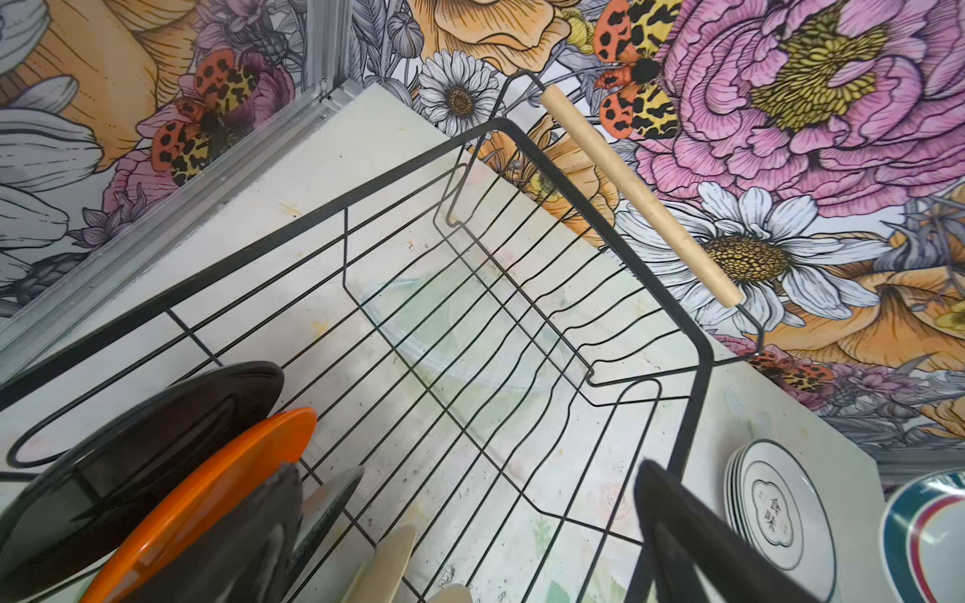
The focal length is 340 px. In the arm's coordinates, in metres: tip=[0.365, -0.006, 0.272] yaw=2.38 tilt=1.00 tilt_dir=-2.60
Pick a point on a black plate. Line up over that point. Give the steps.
Black plate: pixel (232, 568)
Spot straight below the gripper: (356, 484)
Offset right in the image: about -0.051 m
Offset up in the image: about -0.013 m
Image right, in the arm's axes = (cos(yaw), sin(yaw)) = (cos(2.38), sin(2.38)) = (-0.724, 0.690)
Image up, in the arm's axes = (-sin(yaw), cos(yaw)) = (-0.690, -0.724)
Move = offset right * image right + offset up * image up = -0.051 * (-0.724, 0.690) + (-0.013) * (-0.690, -0.724) = (0.046, -0.026) m
Target = tip + move = (0.365, -0.006) + (0.046, -0.026) = (0.411, -0.032) m
Distance to move = sqrt(0.046^2 + (-0.026)^2) = 0.053 m
Lined up before the move (within 0.02 m)? 0.053 >= 0.02, so no
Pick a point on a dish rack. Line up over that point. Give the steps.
Dish rack: pixel (497, 361)
Spot straight below the gripper: (356, 484)
Offset right in the image: about 0.145 m
Offset up in the image: about 0.122 m
Image right, in the arm's axes = (cos(yaw), sin(yaw)) = (cos(2.38), sin(2.38)) = (-0.724, 0.690)
Image up, in the arm's axes = (-sin(yaw), cos(yaw)) = (-0.690, -0.724)
Move = offset right * image right + offset up * image up = 0.145 * (-0.724, 0.690) + 0.122 * (-0.690, -0.724) = (-0.189, 0.012) m
Target = tip + move = (0.365, -0.006) + (-0.189, 0.012) = (0.176, 0.006) m
Distance to move = sqrt((-0.189)^2 + 0.012^2) = 0.189 m
Lined up before the move (within 0.02 m)? 0.189 >= 0.02, so no
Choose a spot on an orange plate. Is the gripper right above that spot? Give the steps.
Orange plate: pixel (239, 468)
Spot straight below the gripper: (356, 484)
Offset right in the image: about -0.074 m
Offset up in the image: about 0.008 m
Image right, in the arm's axes = (cos(yaw), sin(yaw)) = (cos(2.38), sin(2.38)) = (-0.724, 0.690)
Image up, in the arm's axes = (-sin(yaw), cos(yaw)) = (-0.690, -0.724)
Move = offset right * image right + offset up * image up = -0.074 * (-0.724, 0.690) + 0.008 * (-0.690, -0.724) = (0.048, -0.057) m
Target = tip + move = (0.365, -0.006) + (0.048, -0.057) = (0.413, -0.063) m
Distance to move = sqrt(0.048^2 + (-0.057)^2) = 0.075 m
Lined up (within 0.02 m)? 0.075 >= 0.02, so no
